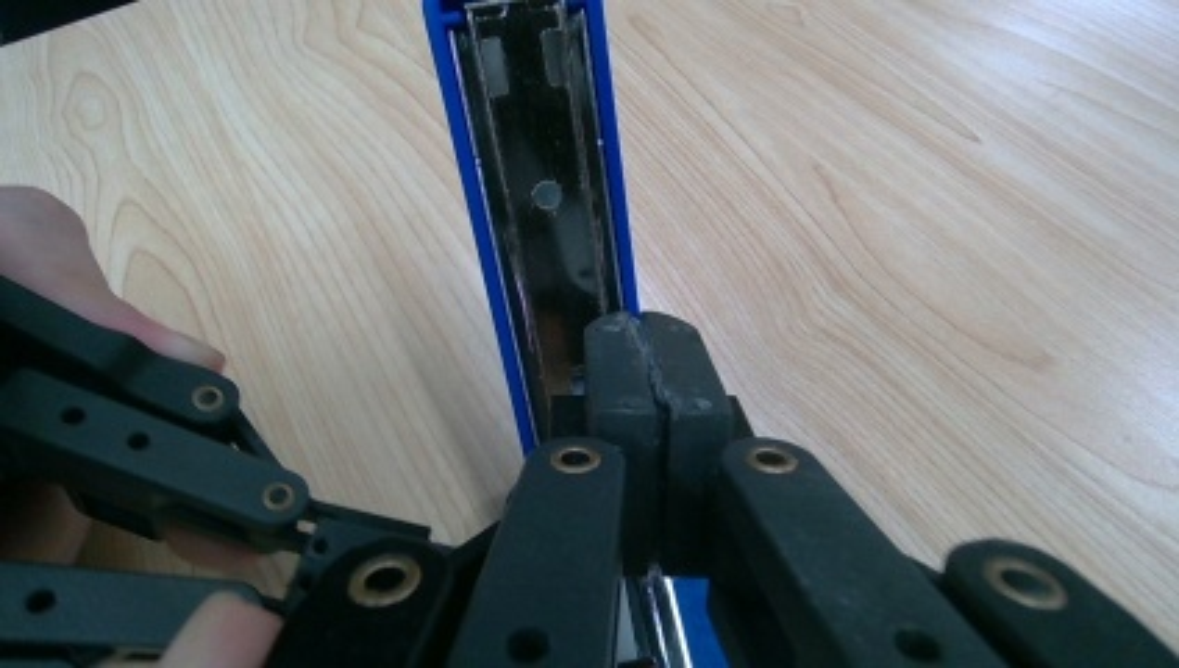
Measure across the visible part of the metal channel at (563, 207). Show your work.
Actual size ~ 1.9 cm
Endpoints: (491, 221), (606, 200)
Apparent size = sqrt((606 - 491)**2 + (221 - 200)**2) = 117 px
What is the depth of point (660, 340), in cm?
8.9
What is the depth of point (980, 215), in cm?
20.4
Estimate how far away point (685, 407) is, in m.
0.074
